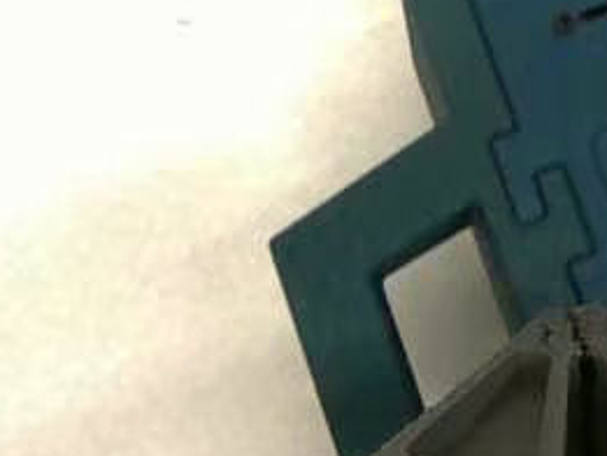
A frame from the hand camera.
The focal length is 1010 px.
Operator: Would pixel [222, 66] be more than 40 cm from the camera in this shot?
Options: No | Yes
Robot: No
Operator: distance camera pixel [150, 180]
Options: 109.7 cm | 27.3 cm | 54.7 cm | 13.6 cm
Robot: 27.3 cm
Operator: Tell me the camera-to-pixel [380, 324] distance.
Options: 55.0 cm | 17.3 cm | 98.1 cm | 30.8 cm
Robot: 17.3 cm
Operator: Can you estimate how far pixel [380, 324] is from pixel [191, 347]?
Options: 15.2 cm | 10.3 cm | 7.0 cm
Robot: 10.3 cm
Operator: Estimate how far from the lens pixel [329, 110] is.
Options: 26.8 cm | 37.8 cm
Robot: 26.8 cm
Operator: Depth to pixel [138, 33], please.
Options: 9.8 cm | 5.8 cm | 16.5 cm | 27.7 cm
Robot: 27.7 cm
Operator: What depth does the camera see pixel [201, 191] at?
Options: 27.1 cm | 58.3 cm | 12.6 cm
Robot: 27.1 cm
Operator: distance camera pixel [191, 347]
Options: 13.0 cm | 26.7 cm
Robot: 26.7 cm
